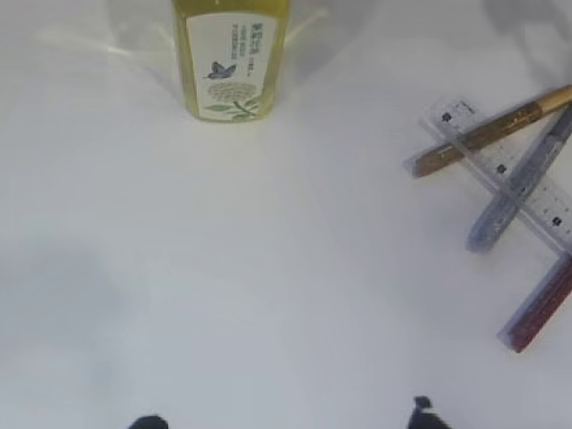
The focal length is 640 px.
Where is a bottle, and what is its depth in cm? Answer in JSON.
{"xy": [229, 39], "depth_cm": 32.6}
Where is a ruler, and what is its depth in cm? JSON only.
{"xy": [551, 214], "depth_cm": 44.2}
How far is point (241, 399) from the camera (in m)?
0.40
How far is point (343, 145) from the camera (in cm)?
43.6
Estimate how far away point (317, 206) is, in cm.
42.8
